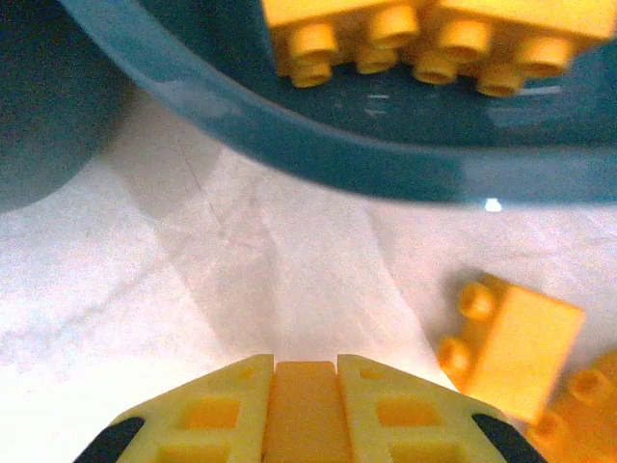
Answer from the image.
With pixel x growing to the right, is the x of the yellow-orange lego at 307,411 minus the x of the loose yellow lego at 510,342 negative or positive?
negative
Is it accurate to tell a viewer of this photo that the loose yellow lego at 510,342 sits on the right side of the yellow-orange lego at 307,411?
yes
